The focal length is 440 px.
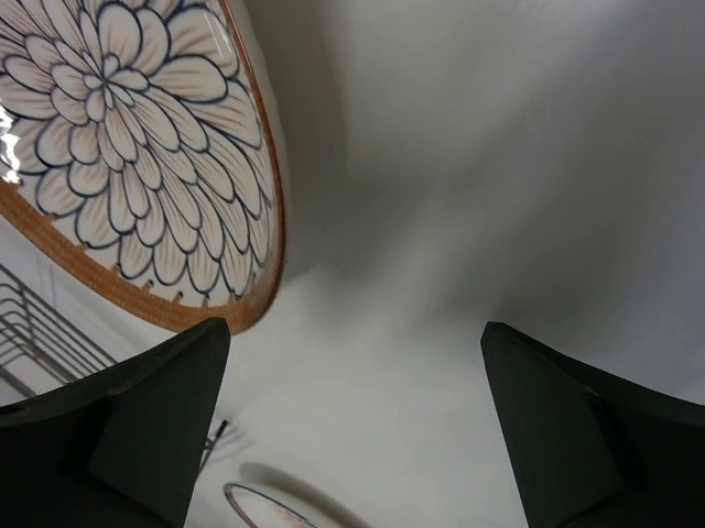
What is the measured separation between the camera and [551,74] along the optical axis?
0.319ft

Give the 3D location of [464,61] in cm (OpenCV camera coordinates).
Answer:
(2.5, -5.0, 10.4)

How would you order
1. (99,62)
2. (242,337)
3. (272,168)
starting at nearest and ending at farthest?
(272,168) → (99,62) → (242,337)

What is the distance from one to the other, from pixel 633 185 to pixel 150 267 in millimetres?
194

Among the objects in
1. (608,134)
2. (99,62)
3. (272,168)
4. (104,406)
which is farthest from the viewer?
(99,62)

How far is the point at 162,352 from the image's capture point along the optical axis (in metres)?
0.109

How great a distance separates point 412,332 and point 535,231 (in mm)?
69

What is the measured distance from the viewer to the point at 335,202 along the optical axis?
15.2 cm

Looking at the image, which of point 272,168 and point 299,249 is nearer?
point 272,168

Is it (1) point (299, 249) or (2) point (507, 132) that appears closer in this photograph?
(2) point (507, 132)

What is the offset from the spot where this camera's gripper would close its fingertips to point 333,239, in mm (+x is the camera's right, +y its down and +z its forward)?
(-7, -33, 14)

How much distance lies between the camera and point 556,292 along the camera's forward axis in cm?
13.2

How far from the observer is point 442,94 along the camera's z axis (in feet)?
0.365

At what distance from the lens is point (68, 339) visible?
1.400ft

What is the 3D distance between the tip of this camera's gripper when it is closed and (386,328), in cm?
3.4

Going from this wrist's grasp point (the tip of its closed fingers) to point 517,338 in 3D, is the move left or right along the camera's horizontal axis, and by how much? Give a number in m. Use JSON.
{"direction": "right", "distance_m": 0.047}

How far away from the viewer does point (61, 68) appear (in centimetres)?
17.2

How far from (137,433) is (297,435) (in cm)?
22.8

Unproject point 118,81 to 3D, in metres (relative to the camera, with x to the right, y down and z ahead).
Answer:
(-0.092, -0.071, 0.162)

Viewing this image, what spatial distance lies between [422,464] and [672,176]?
19.6cm

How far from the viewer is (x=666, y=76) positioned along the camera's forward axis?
88mm

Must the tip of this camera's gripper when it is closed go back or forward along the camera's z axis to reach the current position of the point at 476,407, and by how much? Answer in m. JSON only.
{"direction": "forward", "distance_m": 0.035}

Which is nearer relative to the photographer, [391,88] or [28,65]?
[391,88]

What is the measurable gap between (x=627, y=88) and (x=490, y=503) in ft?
0.705

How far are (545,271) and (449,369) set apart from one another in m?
0.065

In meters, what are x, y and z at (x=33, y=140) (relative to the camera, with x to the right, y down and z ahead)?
(-0.148, -0.059, 0.194)

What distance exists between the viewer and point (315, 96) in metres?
0.129
